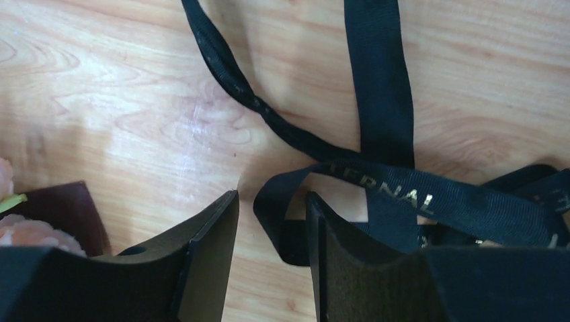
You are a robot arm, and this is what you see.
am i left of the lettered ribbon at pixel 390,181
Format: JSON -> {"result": true}
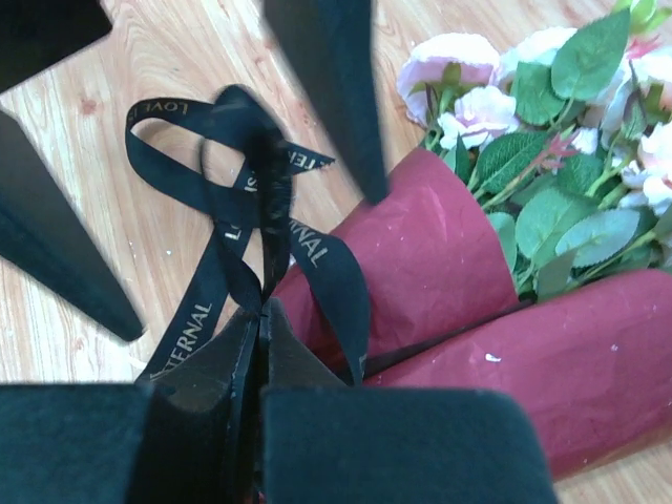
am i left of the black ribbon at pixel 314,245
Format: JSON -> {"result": true}
